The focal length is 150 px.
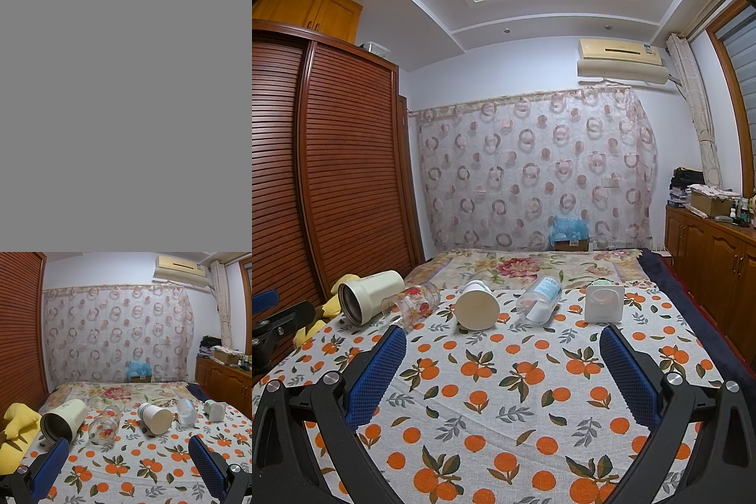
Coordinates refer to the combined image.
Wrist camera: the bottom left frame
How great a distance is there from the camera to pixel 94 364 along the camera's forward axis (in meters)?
2.218

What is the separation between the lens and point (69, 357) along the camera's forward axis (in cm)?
215.5

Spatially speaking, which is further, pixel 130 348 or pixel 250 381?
pixel 130 348

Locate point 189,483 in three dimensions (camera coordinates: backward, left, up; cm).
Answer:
(-20.0, -11.6, -18.7)

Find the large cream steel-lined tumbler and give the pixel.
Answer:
[63, 420]

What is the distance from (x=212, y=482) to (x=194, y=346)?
2.514 meters

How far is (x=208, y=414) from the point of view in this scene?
415 millimetres

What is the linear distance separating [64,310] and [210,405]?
226.0cm

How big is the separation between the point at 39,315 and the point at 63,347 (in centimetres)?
102.5

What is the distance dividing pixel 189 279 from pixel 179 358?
1.353m

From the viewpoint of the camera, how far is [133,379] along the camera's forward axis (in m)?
2.088

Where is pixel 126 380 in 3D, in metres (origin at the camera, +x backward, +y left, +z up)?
(-2.283, -0.004, -0.044)

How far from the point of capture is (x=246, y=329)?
148.6 centimetres

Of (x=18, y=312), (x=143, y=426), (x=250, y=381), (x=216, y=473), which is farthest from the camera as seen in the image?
(x=250, y=381)

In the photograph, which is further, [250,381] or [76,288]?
[76,288]

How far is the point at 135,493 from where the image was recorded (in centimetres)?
19.3

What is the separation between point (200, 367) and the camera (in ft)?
7.266

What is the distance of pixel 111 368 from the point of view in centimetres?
225.5
